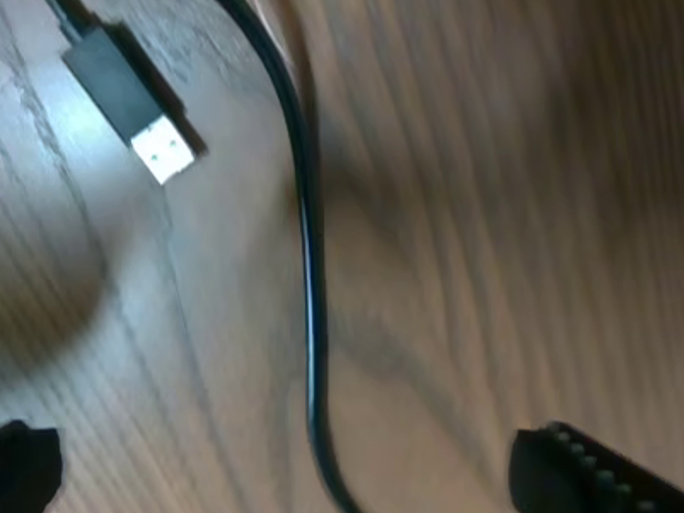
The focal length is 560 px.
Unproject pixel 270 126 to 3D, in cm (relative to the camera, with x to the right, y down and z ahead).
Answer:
(-1.9, -3.4, 14.3)

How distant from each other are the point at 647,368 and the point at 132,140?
0.161 metres

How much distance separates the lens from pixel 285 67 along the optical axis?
0.454 feet

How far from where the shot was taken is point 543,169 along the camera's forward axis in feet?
0.494

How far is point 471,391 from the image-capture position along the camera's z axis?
173 millimetres

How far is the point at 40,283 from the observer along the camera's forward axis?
0.155 meters

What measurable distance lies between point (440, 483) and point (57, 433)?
0.416ft

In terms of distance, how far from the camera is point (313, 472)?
0.595 ft

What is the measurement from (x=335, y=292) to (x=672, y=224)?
0.305 feet

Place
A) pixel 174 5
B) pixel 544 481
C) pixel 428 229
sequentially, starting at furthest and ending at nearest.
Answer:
1. pixel 428 229
2. pixel 174 5
3. pixel 544 481

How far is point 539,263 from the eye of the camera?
0.523ft

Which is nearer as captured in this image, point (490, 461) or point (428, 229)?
point (428, 229)

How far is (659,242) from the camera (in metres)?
0.159

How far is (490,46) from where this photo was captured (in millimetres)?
140

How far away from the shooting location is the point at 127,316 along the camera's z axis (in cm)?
16.0

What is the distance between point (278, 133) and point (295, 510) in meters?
0.126

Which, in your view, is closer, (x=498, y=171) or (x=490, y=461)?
(x=498, y=171)

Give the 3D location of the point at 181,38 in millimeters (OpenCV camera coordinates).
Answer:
(-40, -54, 135)

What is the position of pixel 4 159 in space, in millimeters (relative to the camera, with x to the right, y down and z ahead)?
(-92, -27, 143)

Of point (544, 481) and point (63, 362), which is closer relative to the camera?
point (544, 481)

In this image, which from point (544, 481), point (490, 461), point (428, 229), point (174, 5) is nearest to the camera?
point (544, 481)

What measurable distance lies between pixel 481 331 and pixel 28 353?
0.138 m

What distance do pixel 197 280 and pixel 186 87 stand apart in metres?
0.053
